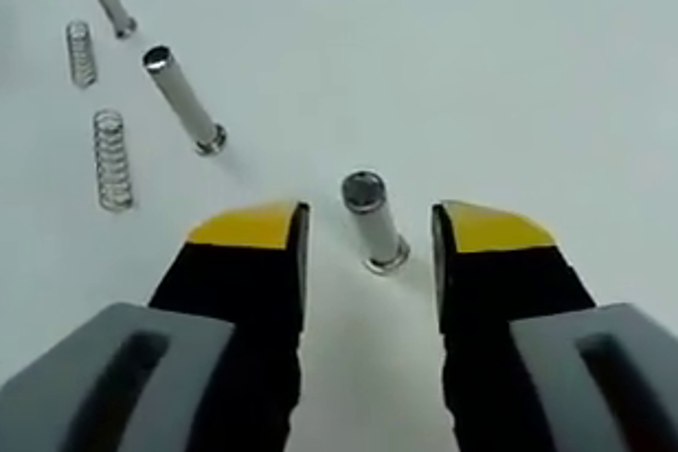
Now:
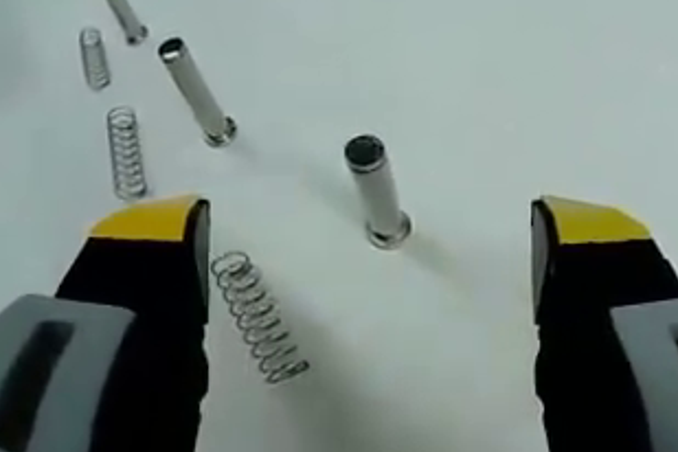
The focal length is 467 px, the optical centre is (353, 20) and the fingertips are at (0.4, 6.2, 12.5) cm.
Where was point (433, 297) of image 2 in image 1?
[426, 320]
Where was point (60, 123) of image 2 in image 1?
[45, 122]
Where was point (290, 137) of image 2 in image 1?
[281, 148]
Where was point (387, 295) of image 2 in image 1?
[381, 317]
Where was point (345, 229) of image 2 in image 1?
[341, 254]
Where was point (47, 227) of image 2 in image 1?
[32, 232]
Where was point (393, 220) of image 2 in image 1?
[390, 248]
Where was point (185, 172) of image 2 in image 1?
[173, 181]
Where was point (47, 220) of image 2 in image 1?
[32, 225]
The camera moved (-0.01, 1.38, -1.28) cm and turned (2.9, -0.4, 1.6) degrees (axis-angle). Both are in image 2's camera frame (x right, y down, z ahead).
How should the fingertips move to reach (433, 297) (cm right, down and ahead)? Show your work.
Same point in image 1: (426, 320)
Lens distortion: too large to triangulate
Estimated depth ~ 14.2 cm
Right of the camera ~ 2.8 cm
Down from the camera ~ 9.8 cm
From the fingertips = (right, down, depth) - fingertips = (2.8, 9.8, 14.2) - (0.4, 6.2, 12.5) = (2.4, 3.6, 1.7) cm
Would the fingertips close on that exact spot? no
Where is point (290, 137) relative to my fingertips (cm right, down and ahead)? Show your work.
Same point in image 1: (281, 148)
Lens distortion: small
With the camera's turn undone = (281, 148) rotated by (-2.9, 0.4, -1.6) degrees = (287, 176)
Parallax in y = 176 - 137 = 39 px
Pixels from centre = 176 - 20 = 156 px
Depth = (focal length * move down - pixels from centre * move ahead) / parallax = (467 * 1.38 - 156 * (-1.28)) / 39 = (644.46 - (-199.68)) / 39 = 844.14 / 39 = 21.6 cm
Right of the camera ~ -3.0 cm
Down from the camera ~ 5.6 cm
From the fingertips = (right, down, depth) - fingertips = (-3.0, 5.6, 21.6) - (0.4, 6.2, 12.5) = (-3.4, -0.6, 9.1) cm
Would the fingertips close on that exact spot? no
